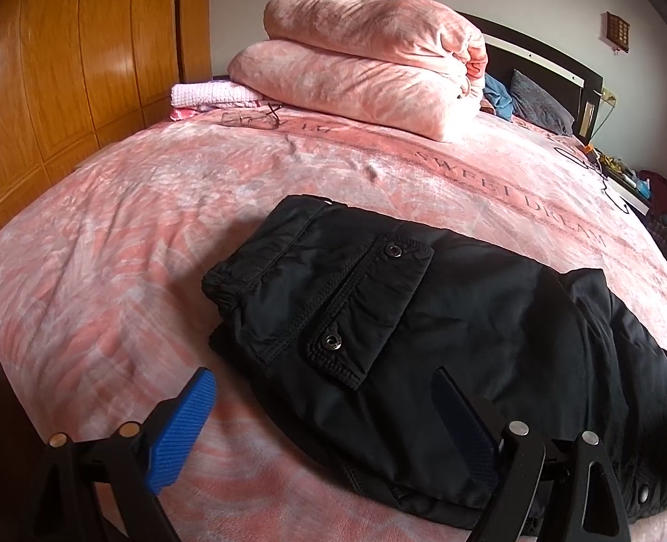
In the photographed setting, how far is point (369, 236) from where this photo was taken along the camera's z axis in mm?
217

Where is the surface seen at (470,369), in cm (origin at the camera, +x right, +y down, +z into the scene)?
(8.2, 5.7, 15.0)

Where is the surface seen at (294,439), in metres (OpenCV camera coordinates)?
(-0.021, 0.096, 0.144)

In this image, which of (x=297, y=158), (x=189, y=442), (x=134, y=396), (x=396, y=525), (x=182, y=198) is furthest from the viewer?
(x=297, y=158)

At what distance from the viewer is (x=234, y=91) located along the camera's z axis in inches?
25.72

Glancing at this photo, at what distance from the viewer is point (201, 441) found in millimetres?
138

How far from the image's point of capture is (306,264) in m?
0.201

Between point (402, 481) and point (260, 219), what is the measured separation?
10.58 inches

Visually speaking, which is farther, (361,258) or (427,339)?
(361,258)

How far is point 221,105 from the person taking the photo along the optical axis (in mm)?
676

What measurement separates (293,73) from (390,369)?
717 millimetres

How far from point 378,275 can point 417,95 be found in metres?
0.528

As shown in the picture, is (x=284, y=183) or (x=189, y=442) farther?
(x=284, y=183)

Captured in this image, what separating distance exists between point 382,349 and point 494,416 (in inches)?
3.49

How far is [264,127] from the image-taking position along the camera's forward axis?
53.4 centimetres

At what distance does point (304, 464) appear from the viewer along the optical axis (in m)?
0.135

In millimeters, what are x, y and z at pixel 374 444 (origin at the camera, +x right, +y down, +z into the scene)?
(22, 87, 126)

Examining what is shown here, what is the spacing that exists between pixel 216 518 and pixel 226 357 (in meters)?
0.108

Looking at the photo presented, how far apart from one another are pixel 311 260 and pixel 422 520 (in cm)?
18.4

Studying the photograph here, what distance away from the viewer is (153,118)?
4.915 ft

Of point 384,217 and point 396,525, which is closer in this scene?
point 396,525

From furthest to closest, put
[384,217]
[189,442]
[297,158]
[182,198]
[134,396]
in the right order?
1. [297,158]
2. [182,198]
3. [384,217]
4. [134,396]
5. [189,442]

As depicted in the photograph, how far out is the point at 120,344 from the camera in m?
0.178
